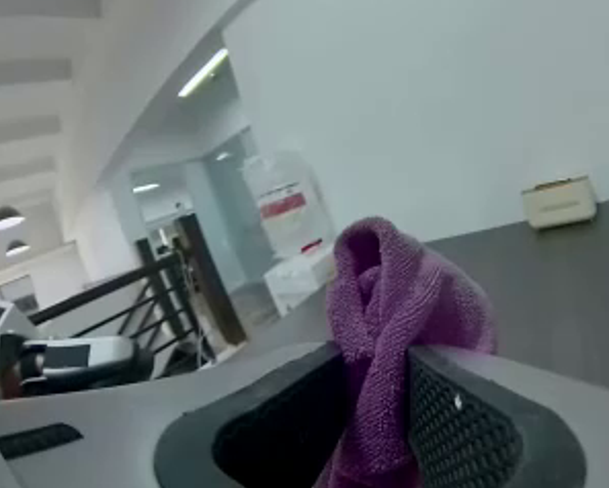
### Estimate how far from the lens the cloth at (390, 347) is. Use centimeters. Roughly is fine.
10

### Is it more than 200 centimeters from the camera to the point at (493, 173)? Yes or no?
no

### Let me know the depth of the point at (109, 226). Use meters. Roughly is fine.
4.32

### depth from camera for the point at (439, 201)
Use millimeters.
1071

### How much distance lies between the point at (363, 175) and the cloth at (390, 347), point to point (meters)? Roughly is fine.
1.21

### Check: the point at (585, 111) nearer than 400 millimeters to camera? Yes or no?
no

